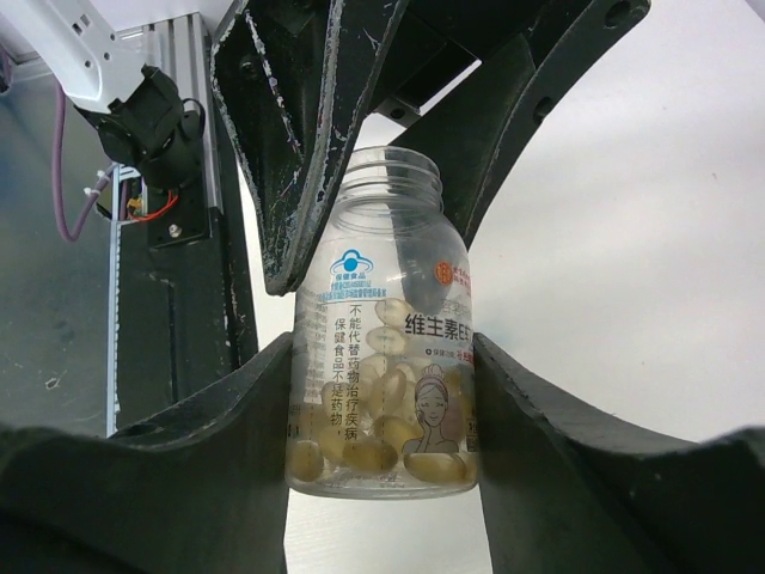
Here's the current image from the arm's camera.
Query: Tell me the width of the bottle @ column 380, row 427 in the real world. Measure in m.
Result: 0.046 m
